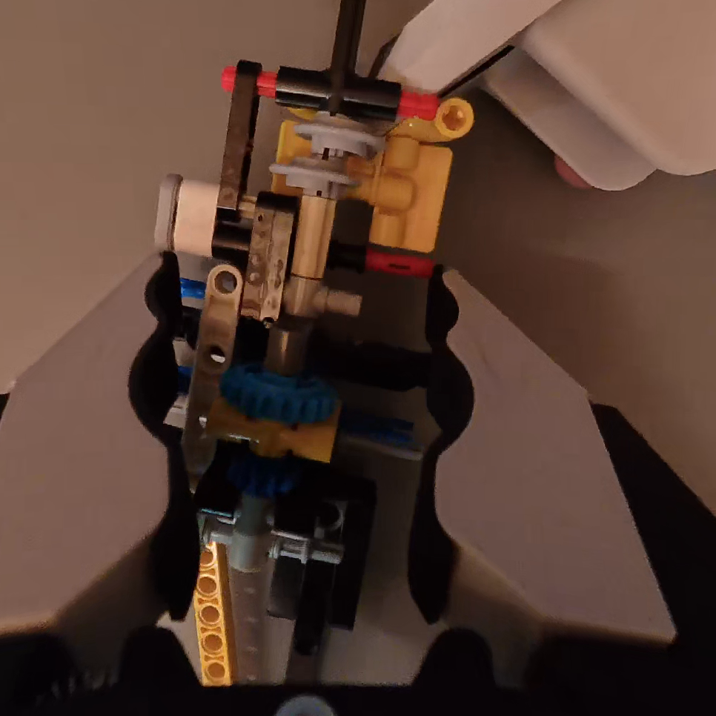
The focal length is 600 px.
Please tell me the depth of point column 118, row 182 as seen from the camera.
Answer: The depth is 15.9 cm.
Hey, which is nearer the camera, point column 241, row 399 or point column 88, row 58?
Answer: The nearer one is point column 241, row 399.
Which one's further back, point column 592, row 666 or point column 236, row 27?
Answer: Point column 236, row 27 lies farther out.
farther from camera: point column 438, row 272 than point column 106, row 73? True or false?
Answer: False
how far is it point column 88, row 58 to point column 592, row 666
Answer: About 17.5 cm apart.
